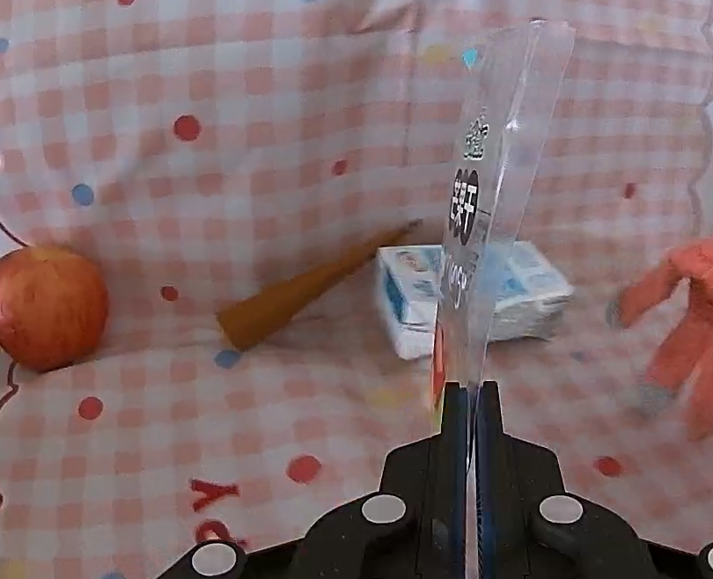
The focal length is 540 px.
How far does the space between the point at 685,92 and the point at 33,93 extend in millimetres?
464

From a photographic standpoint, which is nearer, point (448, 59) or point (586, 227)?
point (448, 59)

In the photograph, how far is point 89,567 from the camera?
0.190 m

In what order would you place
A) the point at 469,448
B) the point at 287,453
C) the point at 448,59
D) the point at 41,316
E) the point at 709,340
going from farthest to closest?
the point at 448,59 → the point at 41,316 → the point at 287,453 → the point at 709,340 → the point at 469,448

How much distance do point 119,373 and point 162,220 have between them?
0.092m

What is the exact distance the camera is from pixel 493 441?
0.096 metres

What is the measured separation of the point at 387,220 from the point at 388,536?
295 millimetres

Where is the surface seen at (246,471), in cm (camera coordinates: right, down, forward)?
(-5.2, 8.2, 23.6)

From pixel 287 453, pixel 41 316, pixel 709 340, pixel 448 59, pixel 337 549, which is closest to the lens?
pixel 337 549

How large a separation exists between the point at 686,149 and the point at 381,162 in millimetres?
269

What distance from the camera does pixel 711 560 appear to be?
0.056 metres

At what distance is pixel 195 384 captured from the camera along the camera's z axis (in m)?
0.284

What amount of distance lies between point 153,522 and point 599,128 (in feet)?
1.237

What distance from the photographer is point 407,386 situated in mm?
296

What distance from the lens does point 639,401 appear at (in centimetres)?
28.4

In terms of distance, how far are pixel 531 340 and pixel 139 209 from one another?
25.3cm

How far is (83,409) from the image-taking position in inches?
10.44

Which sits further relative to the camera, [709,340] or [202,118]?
[202,118]

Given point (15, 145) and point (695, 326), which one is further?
point (15, 145)

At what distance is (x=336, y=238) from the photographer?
350 millimetres

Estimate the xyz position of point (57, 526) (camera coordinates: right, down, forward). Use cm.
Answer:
(-14.1, 10.6, 20.4)

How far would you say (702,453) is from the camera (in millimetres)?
246

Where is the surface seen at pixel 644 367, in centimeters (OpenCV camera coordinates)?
(18.4, 5.3, 31.3)
